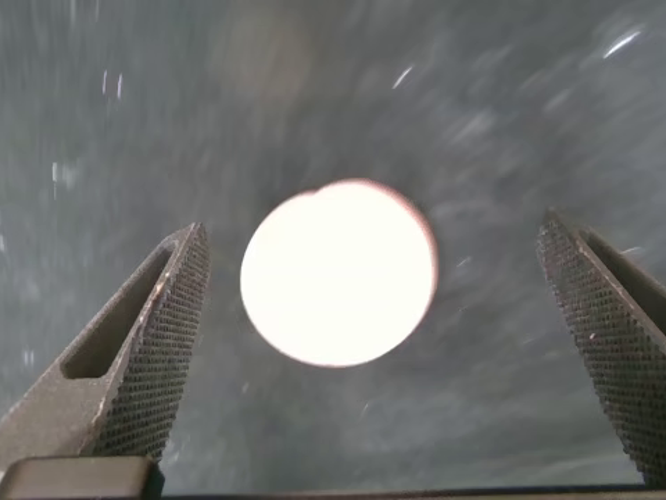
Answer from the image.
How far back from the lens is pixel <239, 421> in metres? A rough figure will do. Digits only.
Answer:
0.23
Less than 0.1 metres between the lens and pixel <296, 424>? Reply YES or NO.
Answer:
NO
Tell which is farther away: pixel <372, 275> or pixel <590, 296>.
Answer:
pixel <372, 275>
